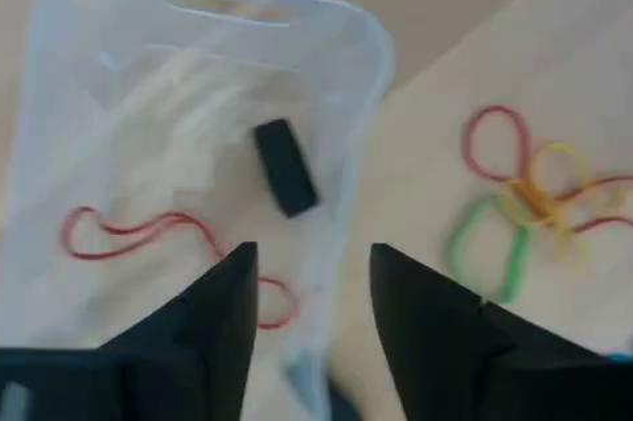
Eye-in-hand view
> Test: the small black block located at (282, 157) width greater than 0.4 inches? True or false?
True.
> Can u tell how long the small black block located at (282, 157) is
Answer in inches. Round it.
~2 inches.
